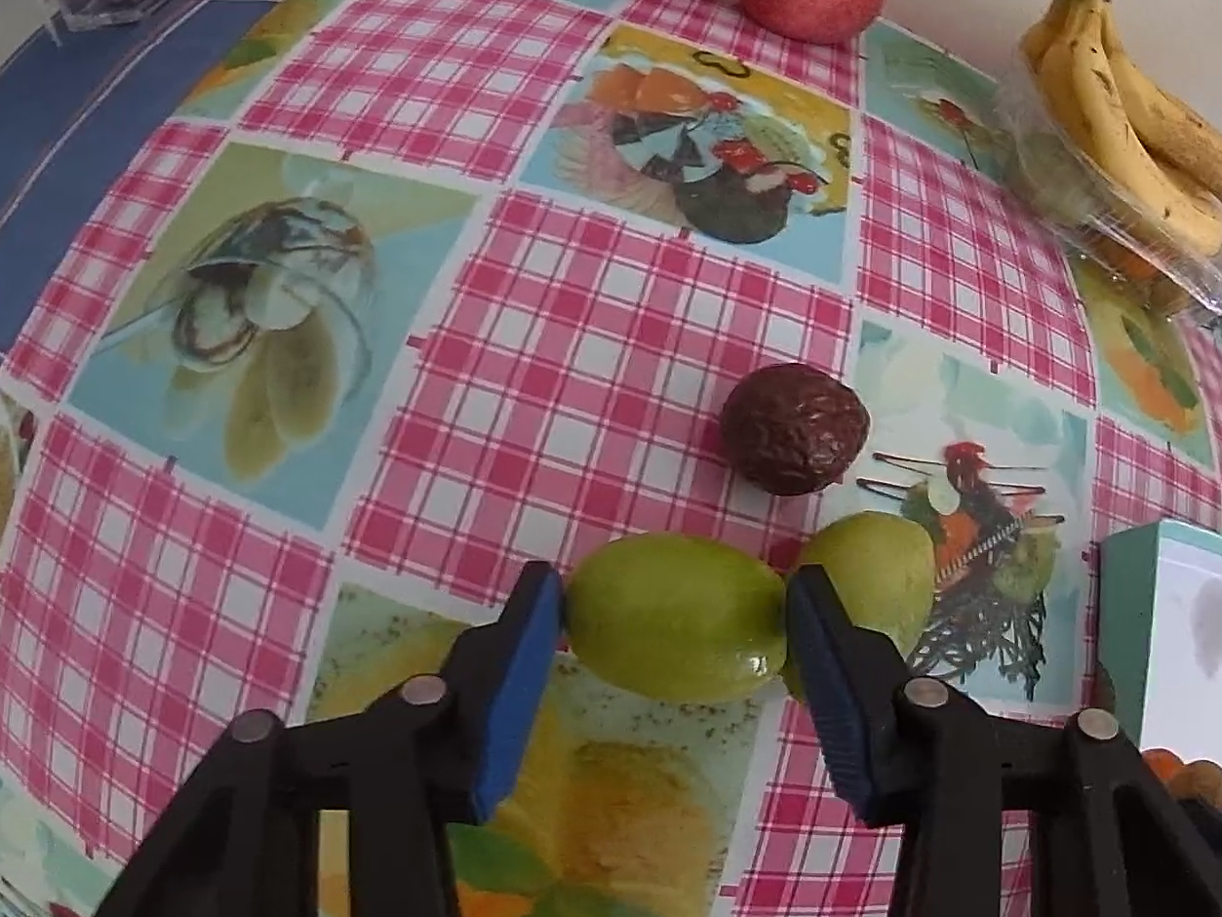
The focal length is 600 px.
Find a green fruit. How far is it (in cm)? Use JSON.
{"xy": [676, 617], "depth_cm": 11.8}
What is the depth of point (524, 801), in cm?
12.3
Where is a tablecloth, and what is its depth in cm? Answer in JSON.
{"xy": [562, 338], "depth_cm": 17.0}
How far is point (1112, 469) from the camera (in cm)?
20.4
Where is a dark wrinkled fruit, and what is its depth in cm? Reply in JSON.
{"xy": [796, 425], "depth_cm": 14.9}
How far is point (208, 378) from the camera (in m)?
0.140
